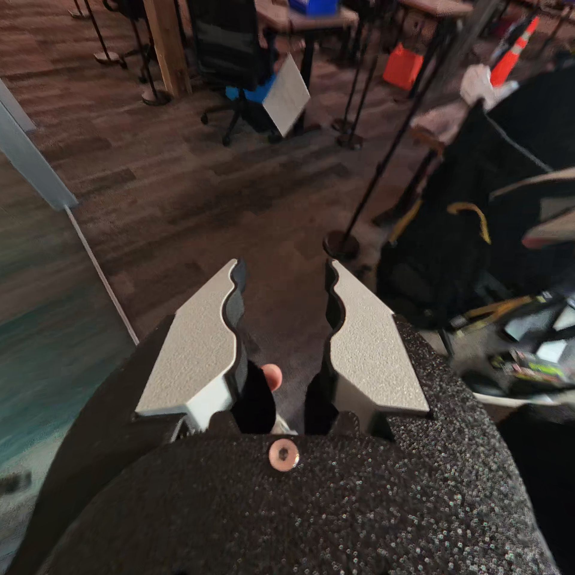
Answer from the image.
Estimate how far the point at [88, 570] lies from the point at [553, 460] in the physical scene. (Unit: m) Round it. Return JSON.
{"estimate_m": 0.3}
Estimate how far the point at [331, 378] lies from the point at [305, 101] in the physical scene. (Unit: m) Round it. Return JSON.
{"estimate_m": 2.1}
Estimate how far the point at [398, 71] lies from the point at [220, 199] in the physical scene. (Unit: m) Round it. Return JSON.
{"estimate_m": 3.1}
What distance is the point at [357, 153] from the camera at? (Unit: m) Round it. Return JSON.
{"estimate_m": 2.2}
How far off is the point at [220, 199] from whoever took this picture? (Unit: m) Round it. Return JSON.
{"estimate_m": 1.7}
the point at [88, 570] or the point at [398, 71] nearer to camera
Return JSON.
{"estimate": "point at [88, 570]"}
what depth is the point at [553, 460] at
(Unit: m) Round it. Return JSON.
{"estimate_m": 0.2}
How far is the point at [305, 101] from me, looking through this camera? (Unit: m) Round it. Return JSON.
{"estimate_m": 1.7}
